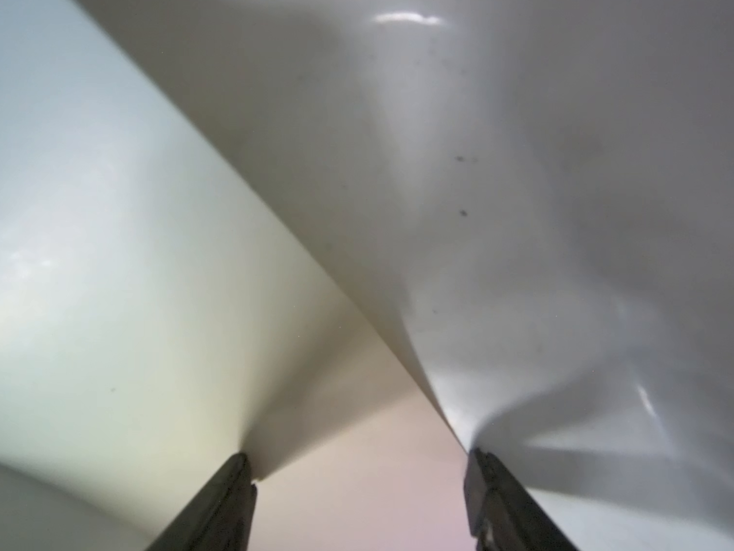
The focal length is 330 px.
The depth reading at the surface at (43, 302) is 7 cm.
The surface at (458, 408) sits 9 cm from the camera.
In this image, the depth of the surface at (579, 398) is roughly 9 cm.
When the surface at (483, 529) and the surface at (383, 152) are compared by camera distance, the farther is the surface at (483, 529).
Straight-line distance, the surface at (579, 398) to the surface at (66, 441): 14 cm.
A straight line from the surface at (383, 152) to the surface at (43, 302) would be 8 cm long.
